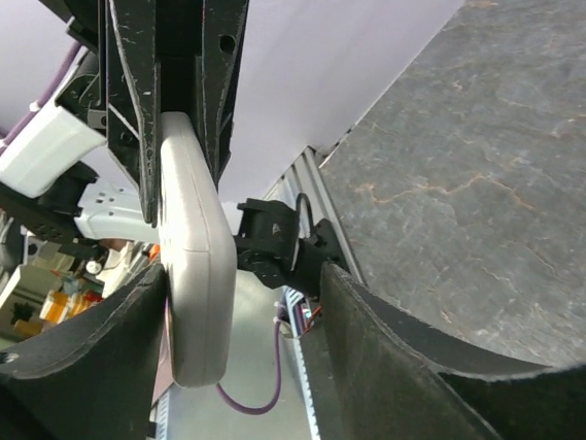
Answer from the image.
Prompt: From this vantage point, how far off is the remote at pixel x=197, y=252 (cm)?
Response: 11.0

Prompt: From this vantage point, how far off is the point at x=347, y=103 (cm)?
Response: 78.7

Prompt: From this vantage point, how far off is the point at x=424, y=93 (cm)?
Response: 62.0

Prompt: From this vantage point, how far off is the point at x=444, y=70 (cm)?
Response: 61.0

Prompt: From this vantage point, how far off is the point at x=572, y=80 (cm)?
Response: 44.5

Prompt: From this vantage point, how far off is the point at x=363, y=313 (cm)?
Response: 10.0

